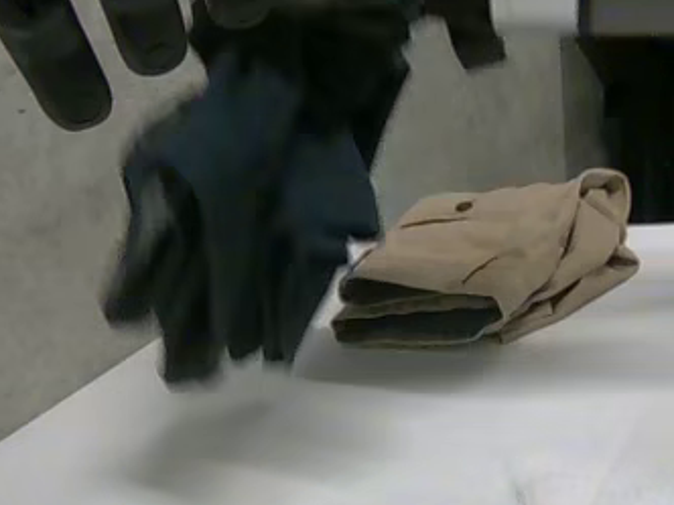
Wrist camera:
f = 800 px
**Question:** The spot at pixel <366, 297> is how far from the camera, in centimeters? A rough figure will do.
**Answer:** 66 centimeters

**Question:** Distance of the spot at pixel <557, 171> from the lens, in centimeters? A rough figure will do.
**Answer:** 170 centimeters

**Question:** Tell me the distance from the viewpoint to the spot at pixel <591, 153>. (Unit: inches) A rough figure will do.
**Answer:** 73 inches

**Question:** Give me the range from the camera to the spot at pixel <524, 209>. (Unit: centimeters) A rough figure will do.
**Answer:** 66 centimeters

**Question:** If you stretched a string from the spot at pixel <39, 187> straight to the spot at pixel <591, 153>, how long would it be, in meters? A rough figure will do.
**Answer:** 1.40 meters

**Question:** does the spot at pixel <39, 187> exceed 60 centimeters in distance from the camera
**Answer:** yes

